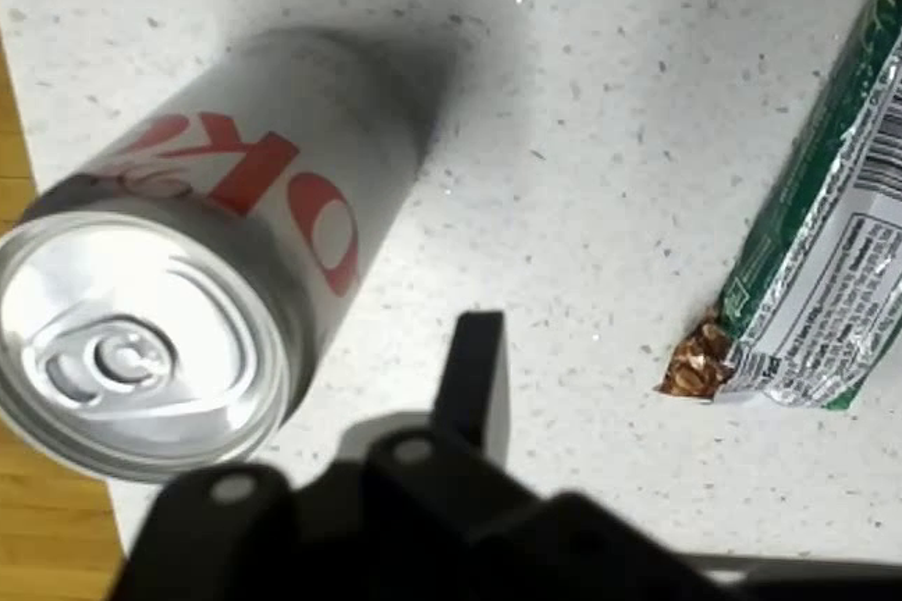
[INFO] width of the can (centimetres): 5
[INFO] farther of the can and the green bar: green bar
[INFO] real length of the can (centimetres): 11
